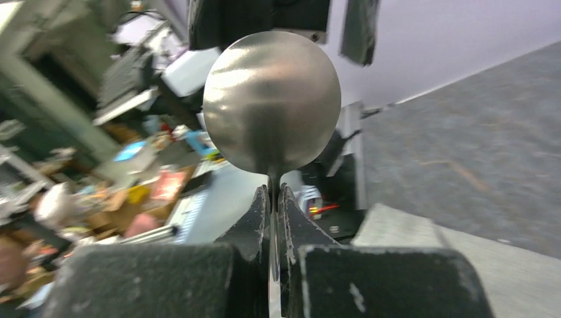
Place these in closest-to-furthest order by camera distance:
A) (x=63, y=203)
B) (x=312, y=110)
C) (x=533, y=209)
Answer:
(x=312, y=110) → (x=533, y=209) → (x=63, y=203)

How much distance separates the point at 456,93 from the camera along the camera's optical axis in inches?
22.12

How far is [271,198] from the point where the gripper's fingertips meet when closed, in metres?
0.03

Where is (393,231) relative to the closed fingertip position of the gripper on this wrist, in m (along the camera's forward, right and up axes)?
(0.240, 0.158, -0.081)

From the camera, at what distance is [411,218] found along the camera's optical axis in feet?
1.28

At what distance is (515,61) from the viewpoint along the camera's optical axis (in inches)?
21.01

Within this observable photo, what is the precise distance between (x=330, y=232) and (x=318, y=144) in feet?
1.27

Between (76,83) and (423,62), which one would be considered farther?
(76,83)

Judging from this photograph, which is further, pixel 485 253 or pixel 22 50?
pixel 22 50

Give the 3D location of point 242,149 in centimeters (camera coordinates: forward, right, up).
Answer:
(10.9, -1.4, 0.4)

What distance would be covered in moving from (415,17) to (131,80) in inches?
26.65

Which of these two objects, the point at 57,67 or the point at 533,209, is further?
the point at 57,67

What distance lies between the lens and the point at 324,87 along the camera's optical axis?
0.10 meters

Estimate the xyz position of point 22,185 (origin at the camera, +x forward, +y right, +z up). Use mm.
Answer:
(3501, -3165, -310)

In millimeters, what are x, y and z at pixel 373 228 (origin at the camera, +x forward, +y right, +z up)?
(404, 134, -97)

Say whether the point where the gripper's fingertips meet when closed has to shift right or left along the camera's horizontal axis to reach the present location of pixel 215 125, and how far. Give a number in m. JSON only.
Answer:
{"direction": "left", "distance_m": 0.022}

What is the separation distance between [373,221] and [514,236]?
160 millimetres

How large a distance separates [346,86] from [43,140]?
15.628ft

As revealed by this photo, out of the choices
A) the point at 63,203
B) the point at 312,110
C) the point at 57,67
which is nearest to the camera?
the point at 312,110

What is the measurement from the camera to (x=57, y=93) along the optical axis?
158.40 inches

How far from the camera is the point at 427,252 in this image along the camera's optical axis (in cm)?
3.4

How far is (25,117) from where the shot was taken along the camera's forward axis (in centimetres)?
384.8

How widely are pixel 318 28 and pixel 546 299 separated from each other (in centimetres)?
31.7

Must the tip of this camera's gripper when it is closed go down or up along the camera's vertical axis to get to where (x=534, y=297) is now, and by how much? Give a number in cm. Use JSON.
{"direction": "down", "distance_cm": 11.2}

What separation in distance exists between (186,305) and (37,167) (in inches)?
202.58

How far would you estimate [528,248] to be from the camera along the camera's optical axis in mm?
313

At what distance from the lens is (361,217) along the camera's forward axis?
46.3 cm
